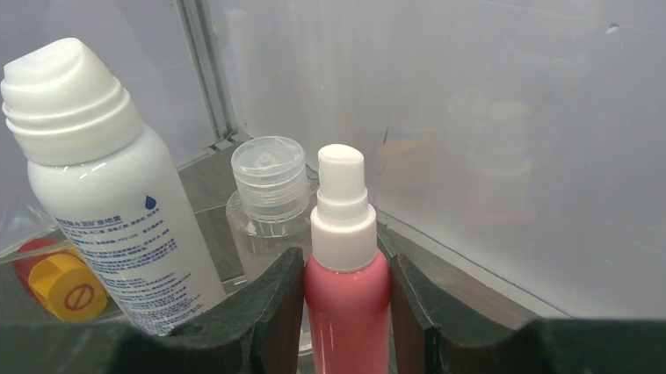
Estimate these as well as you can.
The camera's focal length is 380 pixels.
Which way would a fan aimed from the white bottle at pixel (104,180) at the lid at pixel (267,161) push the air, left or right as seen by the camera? right
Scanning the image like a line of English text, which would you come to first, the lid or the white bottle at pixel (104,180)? the white bottle
